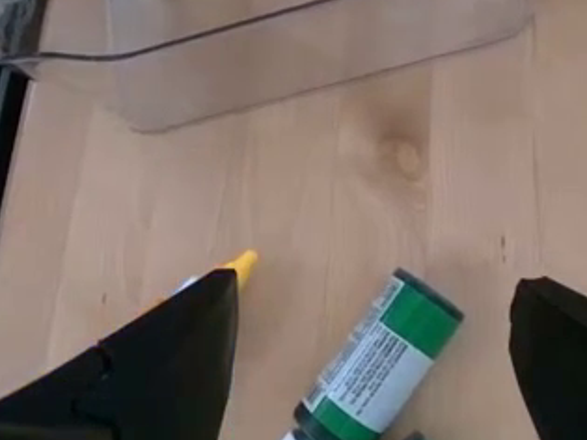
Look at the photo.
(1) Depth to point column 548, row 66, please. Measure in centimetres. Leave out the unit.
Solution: 28.0
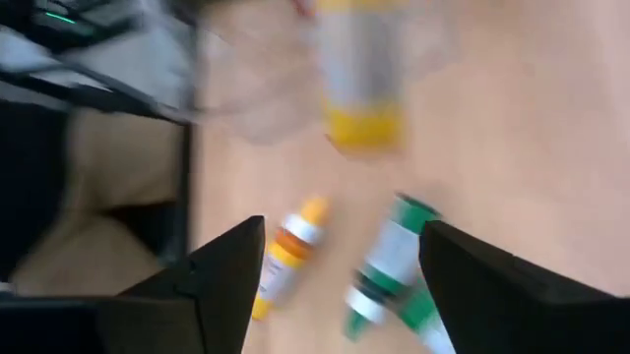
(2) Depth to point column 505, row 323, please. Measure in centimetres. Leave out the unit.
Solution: 6.5
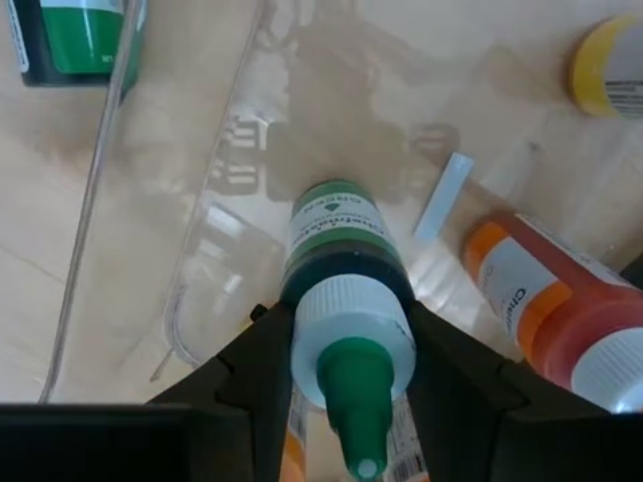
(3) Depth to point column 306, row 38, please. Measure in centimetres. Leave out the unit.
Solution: 15.9
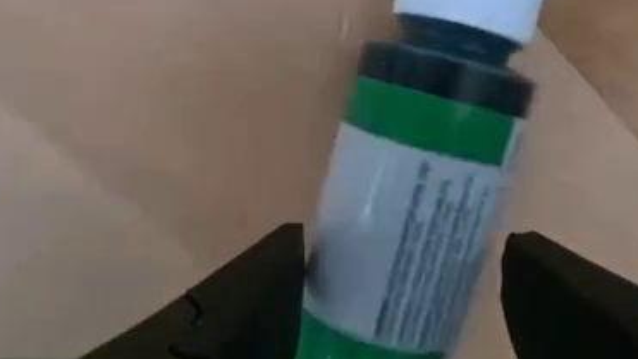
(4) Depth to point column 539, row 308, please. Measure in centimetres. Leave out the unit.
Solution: 8.6
